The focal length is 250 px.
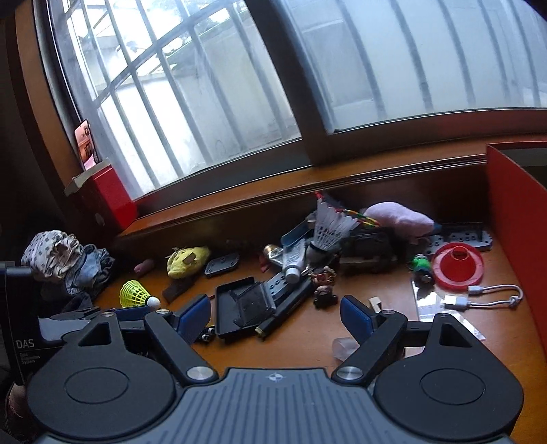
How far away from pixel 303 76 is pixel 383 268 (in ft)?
1.079

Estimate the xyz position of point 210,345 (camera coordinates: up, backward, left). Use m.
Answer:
(-0.142, -0.308, 0.087)

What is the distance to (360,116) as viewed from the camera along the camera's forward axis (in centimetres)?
50.2

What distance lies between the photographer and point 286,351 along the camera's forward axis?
0.263 meters

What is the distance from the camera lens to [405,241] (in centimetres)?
30.0

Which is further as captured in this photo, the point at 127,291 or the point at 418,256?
the point at 127,291

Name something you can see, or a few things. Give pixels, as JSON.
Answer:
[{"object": "red box wall", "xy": [513, 219]}]

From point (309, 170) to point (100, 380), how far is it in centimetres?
44.0

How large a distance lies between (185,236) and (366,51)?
1.816 feet

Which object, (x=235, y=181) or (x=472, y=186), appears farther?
(x=235, y=181)

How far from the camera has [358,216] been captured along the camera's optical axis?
12.27 inches

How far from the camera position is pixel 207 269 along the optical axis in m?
0.461

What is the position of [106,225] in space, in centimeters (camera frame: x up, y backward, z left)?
(3.7, -64.3, 51.1)

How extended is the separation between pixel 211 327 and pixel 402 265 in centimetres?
26.7

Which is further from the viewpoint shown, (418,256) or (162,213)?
(162,213)

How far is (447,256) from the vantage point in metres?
0.256

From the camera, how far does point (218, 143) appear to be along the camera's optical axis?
2.094 feet

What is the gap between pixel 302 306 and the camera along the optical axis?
1.029 ft
